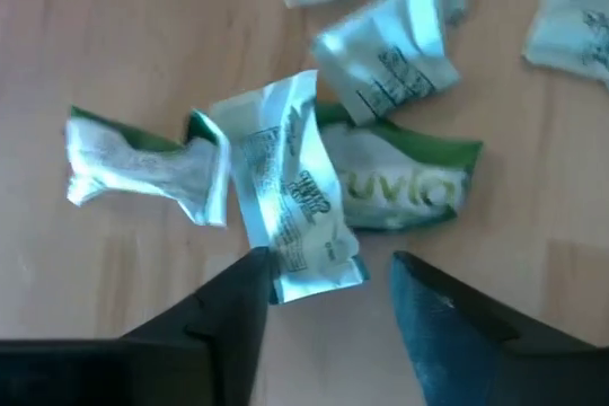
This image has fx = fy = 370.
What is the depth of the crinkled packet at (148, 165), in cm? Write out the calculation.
Actual span ≈ 3.9 cm
Endpoints: (70, 164), (229, 168)
Apparent span = √((229 - 70)² + (168 - 164)²) = 159 px
Distance = focal length × actual span / apparent span = 370 × 3.9 / 159 = 9.1 cm
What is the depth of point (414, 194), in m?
0.096
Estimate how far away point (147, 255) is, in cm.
9.9
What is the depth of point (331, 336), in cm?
10.2
